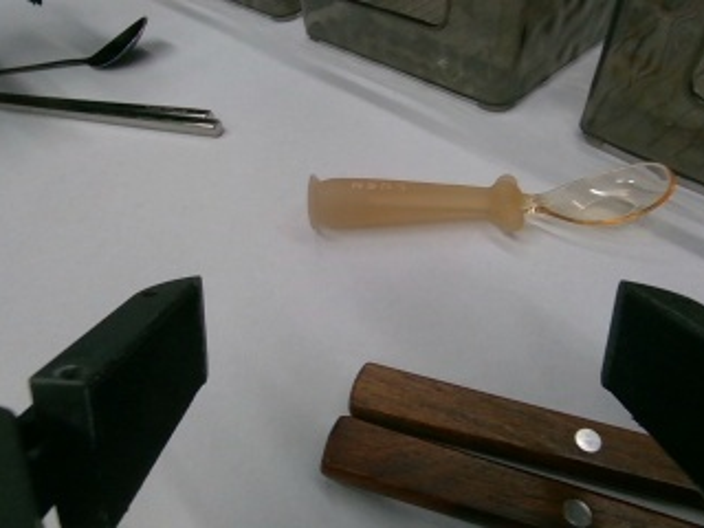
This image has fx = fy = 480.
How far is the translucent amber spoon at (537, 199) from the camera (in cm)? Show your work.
Real size ≈ 13.3 cm
Edges: (308, 208), (669, 194)
Apparent size = √((669 − 308)² + (208 − 194)²) = 361 px
Distance = focal length × real size ÷ apparent size = 480 × 13.3 ÷ 361 = 17.7 cm
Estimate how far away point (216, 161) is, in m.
0.226
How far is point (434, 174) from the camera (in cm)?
20.2
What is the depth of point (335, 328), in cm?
15.7
